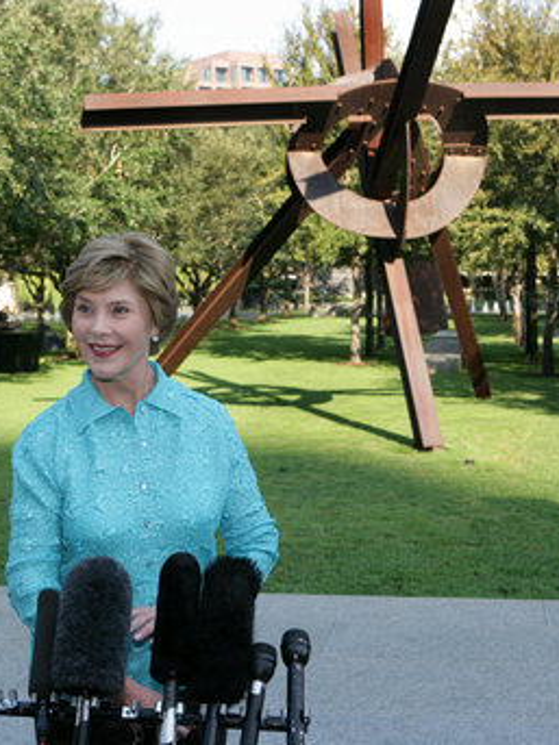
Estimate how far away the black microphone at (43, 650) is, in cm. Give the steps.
Edges: (48, 589), (40, 699)
Physical size across the line of sight ≈ 20.6 cm
Size in the image = √((48 - 40)² + (699 - 589)²) = 110 px
Focal length ≈ 1010 px
Depth = focal length · physical size / size in the image = 1010 · 20.6 / 110 = 189.1 cm
